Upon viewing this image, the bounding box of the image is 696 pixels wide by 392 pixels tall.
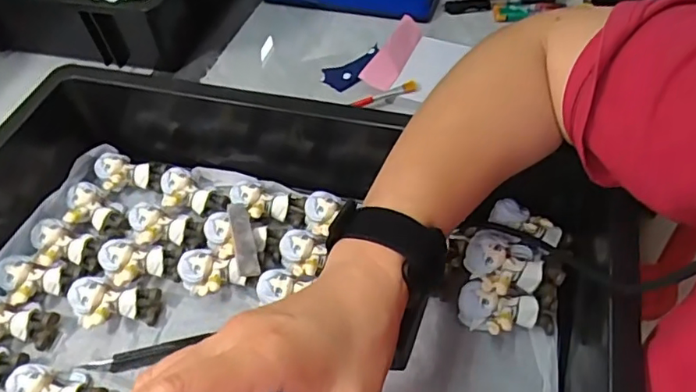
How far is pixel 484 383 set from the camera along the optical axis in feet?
1.15

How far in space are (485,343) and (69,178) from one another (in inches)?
13.78

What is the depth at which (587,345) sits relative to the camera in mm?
352

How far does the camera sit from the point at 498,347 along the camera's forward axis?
36.5 cm

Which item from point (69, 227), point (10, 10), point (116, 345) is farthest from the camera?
point (10, 10)

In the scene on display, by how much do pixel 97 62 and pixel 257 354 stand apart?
463mm

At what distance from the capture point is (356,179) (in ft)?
1.48

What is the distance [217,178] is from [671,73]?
1.098 ft

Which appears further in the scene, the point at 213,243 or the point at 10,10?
the point at 10,10

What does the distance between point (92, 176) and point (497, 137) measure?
0.34 meters

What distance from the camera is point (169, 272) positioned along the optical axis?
41.0 centimetres

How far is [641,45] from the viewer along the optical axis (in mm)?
265

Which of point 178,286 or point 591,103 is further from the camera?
point 178,286

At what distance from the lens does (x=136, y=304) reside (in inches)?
15.03

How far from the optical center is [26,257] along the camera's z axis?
407 mm

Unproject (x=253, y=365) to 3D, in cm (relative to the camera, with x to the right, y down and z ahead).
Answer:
(-3.6, 6.4, 20.7)

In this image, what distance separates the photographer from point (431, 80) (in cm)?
49.6

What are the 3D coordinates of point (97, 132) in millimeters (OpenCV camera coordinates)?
(-213, -54, 464)

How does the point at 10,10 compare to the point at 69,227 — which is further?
the point at 10,10

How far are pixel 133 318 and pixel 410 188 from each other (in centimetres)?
23.1

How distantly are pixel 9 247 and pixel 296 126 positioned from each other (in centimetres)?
23.5

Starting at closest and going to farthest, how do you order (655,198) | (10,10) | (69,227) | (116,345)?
1. (655,198)
2. (116,345)
3. (69,227)
4. (10,10)

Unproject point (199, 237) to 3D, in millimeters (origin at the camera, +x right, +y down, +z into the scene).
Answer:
(-115, 32, 423)
